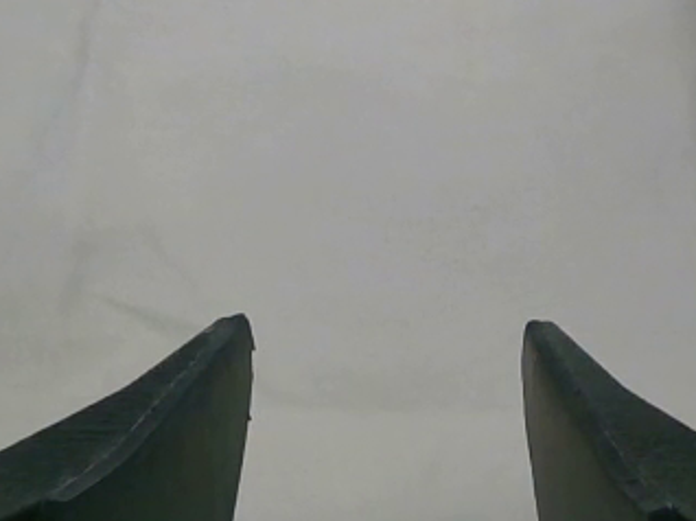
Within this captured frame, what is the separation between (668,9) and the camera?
0.399 m

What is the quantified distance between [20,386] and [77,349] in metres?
0.023

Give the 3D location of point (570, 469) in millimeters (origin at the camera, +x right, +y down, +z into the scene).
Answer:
(27, 25, 101)

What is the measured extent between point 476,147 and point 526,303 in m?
0.071

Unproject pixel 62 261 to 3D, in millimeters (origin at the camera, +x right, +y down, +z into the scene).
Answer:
(-108, 0, 336)

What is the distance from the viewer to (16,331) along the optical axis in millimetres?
328

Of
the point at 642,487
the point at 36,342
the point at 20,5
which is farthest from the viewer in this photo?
the point at 20,5

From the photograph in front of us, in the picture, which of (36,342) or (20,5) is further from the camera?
(20,5)

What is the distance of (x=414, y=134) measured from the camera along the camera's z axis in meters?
0.366

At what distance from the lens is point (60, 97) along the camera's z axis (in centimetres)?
35.2

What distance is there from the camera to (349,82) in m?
0.369

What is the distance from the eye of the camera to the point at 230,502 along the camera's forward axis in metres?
0.136

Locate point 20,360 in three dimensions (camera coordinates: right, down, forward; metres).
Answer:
(-0.119, 0.036, 0.326)

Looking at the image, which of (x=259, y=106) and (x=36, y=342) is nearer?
(x=36, y=342)

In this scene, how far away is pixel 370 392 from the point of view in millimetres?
337

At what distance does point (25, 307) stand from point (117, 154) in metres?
0.069

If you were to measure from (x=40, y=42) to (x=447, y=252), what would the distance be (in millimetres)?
187

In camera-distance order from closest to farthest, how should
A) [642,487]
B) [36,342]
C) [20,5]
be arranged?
[642,487] < [36,342] < [20,5]

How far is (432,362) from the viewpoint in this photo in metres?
0.343

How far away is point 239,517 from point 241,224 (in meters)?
0.112

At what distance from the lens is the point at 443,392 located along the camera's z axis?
340mm

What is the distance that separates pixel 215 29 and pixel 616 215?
191 millimetres
